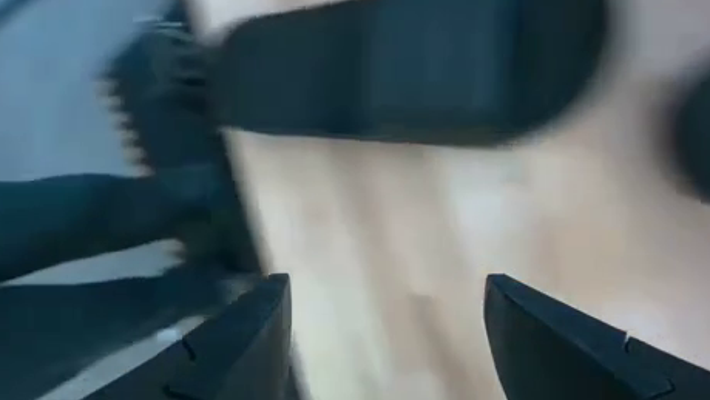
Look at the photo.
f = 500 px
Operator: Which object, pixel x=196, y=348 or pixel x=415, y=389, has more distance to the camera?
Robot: Pixel x=415, y=389
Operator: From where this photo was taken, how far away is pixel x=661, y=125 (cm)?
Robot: ~26.6cm
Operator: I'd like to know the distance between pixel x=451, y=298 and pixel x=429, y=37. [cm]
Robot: ~15.2cm
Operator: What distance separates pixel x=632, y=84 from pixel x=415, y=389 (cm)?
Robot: ~21.7cm
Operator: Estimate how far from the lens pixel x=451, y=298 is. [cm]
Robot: ~30.7cm
